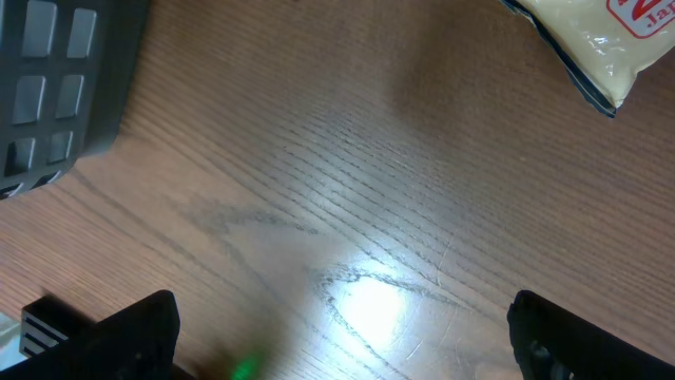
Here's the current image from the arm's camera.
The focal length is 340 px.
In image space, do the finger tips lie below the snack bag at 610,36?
Yes.
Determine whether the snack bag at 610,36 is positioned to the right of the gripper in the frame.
yes
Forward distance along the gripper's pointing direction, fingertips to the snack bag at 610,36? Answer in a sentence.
Along the gripper's pointing direction, the snack bag at 610,36 lies ahead of the fingertips by 7.2 cm.
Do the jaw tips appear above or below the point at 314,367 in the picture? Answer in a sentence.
The jaw tips appear above the point at 314,367 in the picture.
